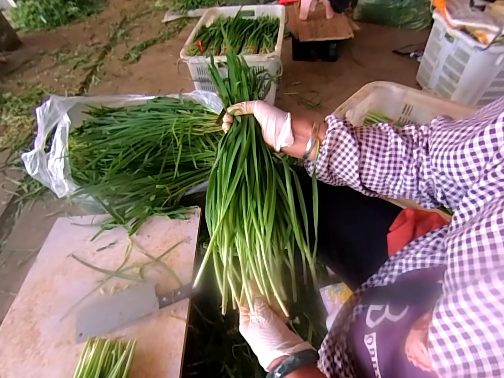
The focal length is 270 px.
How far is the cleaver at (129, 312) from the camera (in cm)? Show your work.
Edge pixels: (76, 341), (199, 287)
Real size ≈ 28.1 cm
Size in the image = sqrt((199 - 76)^2 + (341 - 287)^2) = 134 px
Distance from the camera = focal length * real size / size in the image = 270 * 28.1 / 134 = 56.6 cm
